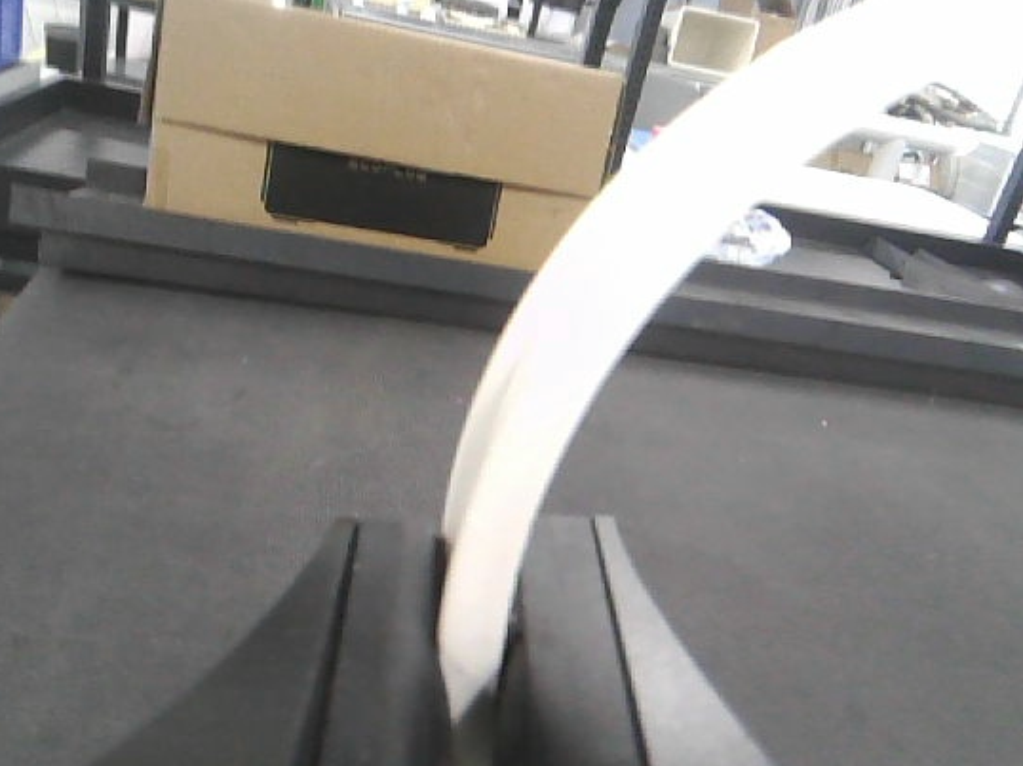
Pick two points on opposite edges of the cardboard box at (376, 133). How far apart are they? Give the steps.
Real size ≈ 21.7 cm
Opposite edges: (356, 241), (396, 30)
Apparent size = √((396 - 356)² + (241 - 30)²) = 215 px
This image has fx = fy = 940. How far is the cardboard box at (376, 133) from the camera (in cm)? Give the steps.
Distance from the camera = focal length · real size / apparent size = 940 · 21.7 / 215 = 94.9 cm
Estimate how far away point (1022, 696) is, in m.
0.637
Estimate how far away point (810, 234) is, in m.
2.082
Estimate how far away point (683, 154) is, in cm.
9.2
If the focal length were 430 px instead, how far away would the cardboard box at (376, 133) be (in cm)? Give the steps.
Distance from the camera = focal length · real size / apparent size = 430 · 21.7 / 215 = 43.4 cm
